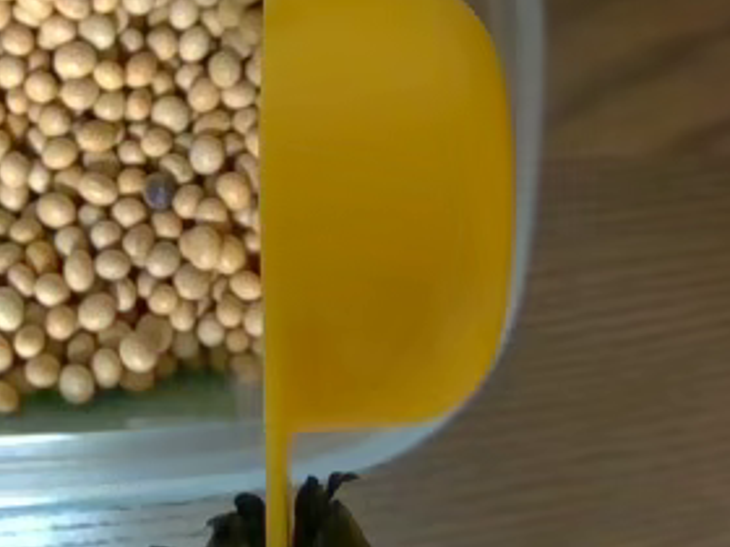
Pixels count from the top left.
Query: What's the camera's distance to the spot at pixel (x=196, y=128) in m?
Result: 0.156 m
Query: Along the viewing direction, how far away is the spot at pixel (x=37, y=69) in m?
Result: 0.148 m
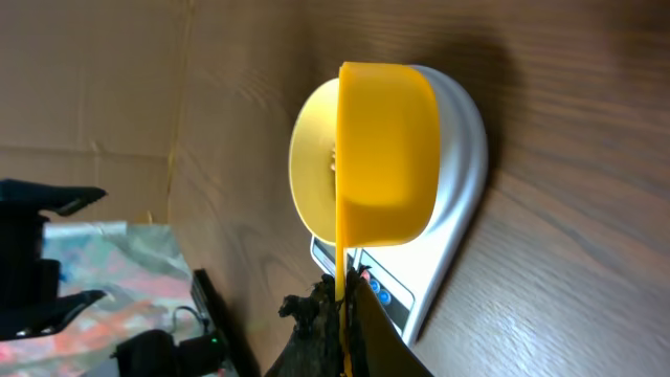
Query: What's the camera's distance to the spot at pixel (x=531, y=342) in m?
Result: 0.215 m
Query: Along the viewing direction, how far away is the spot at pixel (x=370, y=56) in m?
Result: 0.335 m
